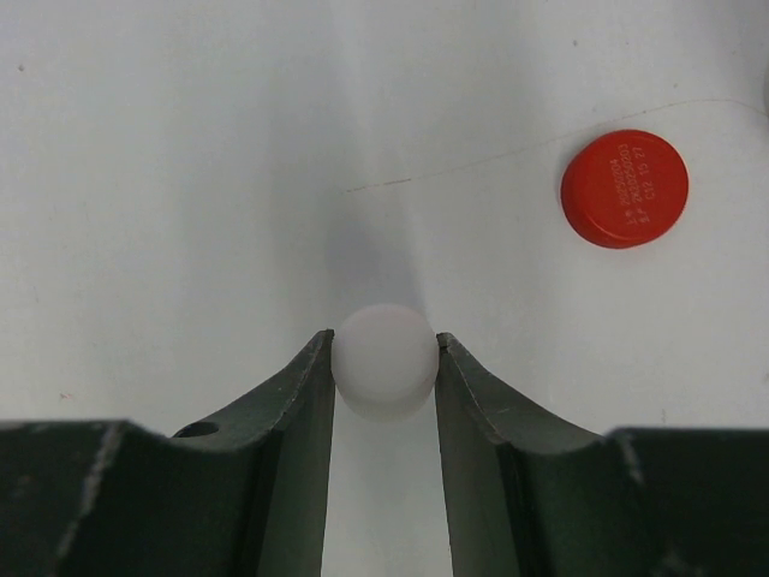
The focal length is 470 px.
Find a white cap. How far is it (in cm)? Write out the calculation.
Position in the image: (385, 358)
Edge pixels: (385, 304), (385, 420)
Size in the image = 420 − 304 = 116 px
Physical size ≈ 3.4 cm
Distance = focal length × physical size / size in the image = 470 × 3.4 / 116 = 13.8 cm
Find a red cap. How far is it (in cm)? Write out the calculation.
Position in the image: (624, 189)
Edge pixels: (599, 137), (650, 240)
Size in the image = √((650 − 599)² + (240 − 137)²) = 115 px
Physical size ≈ 3.9 cm
Distance = focal length × physical size / size in the image = 470 × 3.9 / 115 = 15.9 cm
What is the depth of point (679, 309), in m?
0.166
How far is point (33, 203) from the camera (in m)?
0.183
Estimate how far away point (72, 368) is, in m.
0.181
